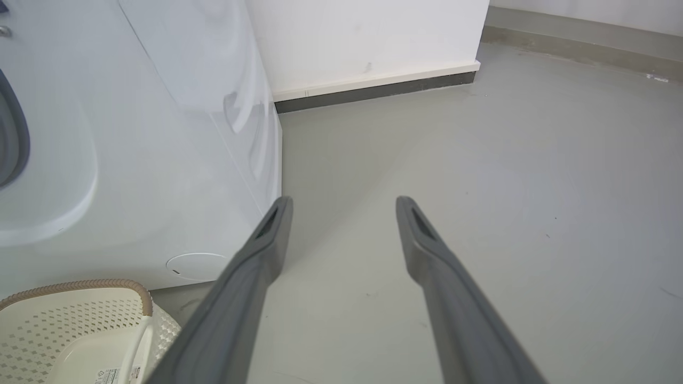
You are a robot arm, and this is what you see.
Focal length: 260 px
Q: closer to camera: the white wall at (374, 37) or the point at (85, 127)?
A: The point at (85, 127) is closest.
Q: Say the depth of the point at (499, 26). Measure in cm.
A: 106.9 cm or so.
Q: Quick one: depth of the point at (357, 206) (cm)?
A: 62.5 cm, roughly.
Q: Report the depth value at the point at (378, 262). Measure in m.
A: Approximately 0.528 m.
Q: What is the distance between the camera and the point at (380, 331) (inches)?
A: Around 17.6 in.
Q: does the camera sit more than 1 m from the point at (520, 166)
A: no
